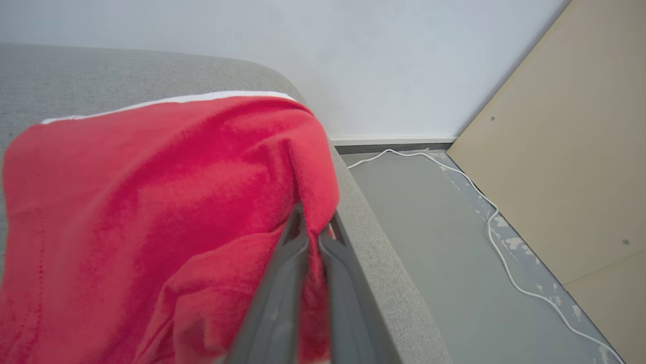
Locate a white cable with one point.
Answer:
[501,257]

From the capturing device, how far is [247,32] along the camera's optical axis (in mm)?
467

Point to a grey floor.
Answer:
(444,243)

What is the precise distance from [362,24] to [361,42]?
0.036 m

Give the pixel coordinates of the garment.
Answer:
(151, 202)

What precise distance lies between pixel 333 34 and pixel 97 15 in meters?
0.399

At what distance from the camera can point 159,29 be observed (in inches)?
15.91

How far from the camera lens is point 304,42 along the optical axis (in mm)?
516

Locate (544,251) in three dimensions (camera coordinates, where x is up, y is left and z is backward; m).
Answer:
(-0.188, -0.601, -0.648)

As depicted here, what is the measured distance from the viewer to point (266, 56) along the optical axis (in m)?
0.507

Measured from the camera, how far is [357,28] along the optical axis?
1.668 feet

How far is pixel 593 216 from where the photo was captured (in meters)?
0.545

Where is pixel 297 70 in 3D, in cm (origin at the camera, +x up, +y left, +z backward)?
(24.6, 5.2, -54.8)

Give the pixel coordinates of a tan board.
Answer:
(565, 151)

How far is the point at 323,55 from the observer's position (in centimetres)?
53.7

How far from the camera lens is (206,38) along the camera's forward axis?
442mm

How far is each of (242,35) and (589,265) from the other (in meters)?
0.931
